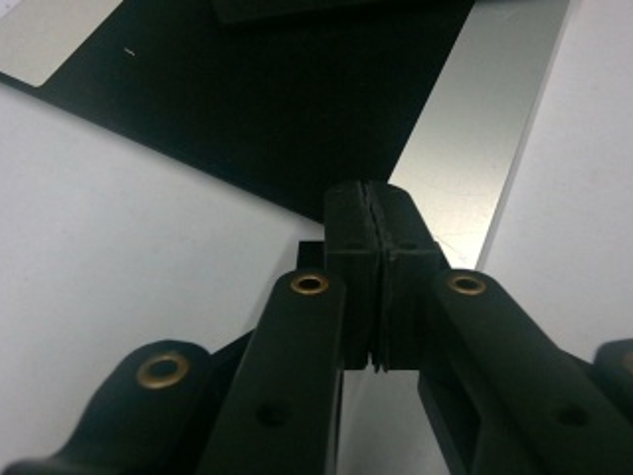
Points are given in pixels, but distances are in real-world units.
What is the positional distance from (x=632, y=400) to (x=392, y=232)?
45 mm

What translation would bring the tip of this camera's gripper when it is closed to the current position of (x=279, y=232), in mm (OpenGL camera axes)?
(-19, -3, -7)

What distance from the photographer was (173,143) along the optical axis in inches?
4.86

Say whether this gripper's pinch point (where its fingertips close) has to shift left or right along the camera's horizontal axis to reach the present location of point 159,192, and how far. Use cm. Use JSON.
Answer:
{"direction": "left", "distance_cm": 5.2}

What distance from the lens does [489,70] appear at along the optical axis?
0.138 metres

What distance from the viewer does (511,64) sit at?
139 millimetres

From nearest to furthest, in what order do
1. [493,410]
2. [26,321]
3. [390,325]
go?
[493,410], [390,325], [26,321]

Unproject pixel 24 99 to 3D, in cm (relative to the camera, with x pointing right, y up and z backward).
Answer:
(-8.6, 4.1, -13.1)

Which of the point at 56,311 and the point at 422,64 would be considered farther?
the point at 422,64

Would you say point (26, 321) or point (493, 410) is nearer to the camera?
point (493, 410)

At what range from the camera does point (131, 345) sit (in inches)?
4.06

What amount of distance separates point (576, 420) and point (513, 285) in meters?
0.065

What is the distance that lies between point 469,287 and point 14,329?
10.4 centimetres

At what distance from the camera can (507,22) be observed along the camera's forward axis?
0.480 ft

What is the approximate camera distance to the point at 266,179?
0.391ft

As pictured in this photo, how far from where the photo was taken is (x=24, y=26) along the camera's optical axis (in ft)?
0.466

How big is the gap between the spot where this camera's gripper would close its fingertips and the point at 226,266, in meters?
0.035

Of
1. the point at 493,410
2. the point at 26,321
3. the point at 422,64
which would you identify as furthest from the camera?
the point at 422,64

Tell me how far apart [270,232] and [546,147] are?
0.087 meters

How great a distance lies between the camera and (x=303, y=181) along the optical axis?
112mm

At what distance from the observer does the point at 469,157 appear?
124mm

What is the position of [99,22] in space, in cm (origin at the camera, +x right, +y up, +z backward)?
(-7.1, 7.0, -14.3)

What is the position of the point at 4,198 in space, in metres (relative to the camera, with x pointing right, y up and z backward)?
(-0.083, 0.010, -0.118)

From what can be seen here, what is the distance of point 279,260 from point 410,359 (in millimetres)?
45

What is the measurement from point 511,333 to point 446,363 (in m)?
0.013

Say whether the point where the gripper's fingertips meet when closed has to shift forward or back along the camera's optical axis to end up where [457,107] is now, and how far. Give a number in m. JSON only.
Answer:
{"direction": "forward", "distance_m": 0.024}
